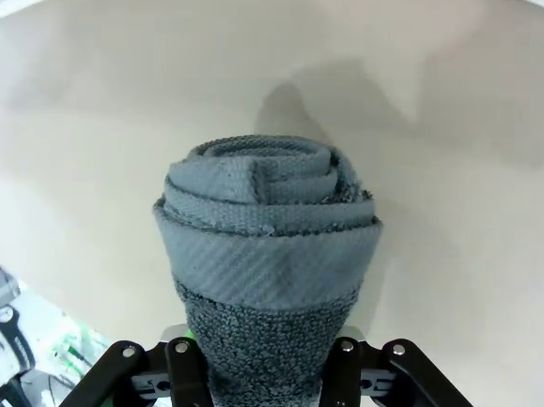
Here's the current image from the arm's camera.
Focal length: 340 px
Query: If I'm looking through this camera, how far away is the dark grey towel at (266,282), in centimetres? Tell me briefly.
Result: The dark grey towel at (266,282) lies at roughly 8.4 cm from the camera.
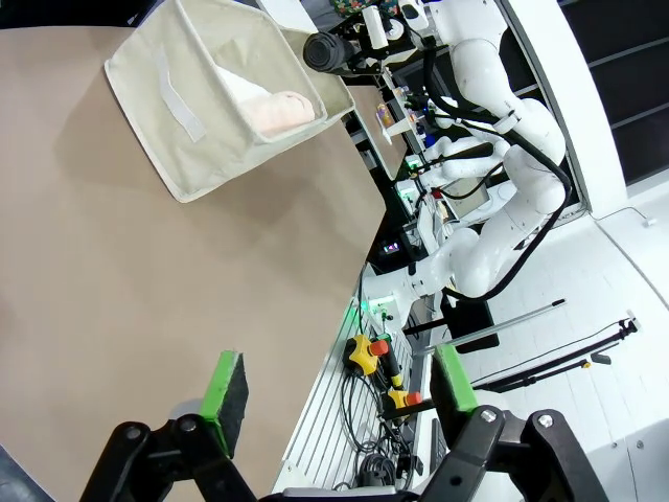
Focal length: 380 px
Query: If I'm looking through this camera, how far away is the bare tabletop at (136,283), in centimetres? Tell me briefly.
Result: The bare tabletop at (136,283) lies at roughly 33.1 cm from the camera.
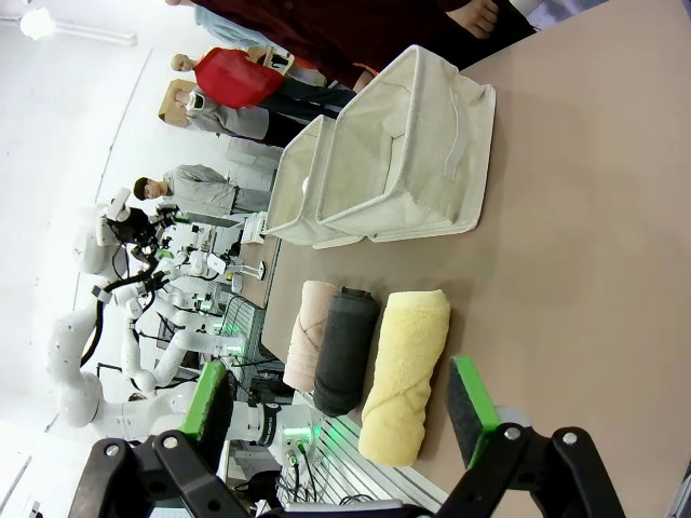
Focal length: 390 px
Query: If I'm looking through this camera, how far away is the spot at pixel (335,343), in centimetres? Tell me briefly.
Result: The spot at pixel (335,343) lies at roughly 60.3 cm from the camera.
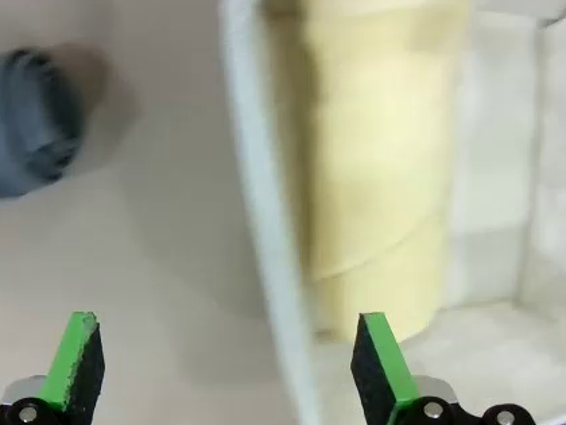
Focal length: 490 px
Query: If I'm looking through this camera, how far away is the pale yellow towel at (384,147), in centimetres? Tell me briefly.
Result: The pale yellow towel at (384,147) lies at roughly 22.5 cm from the camera.
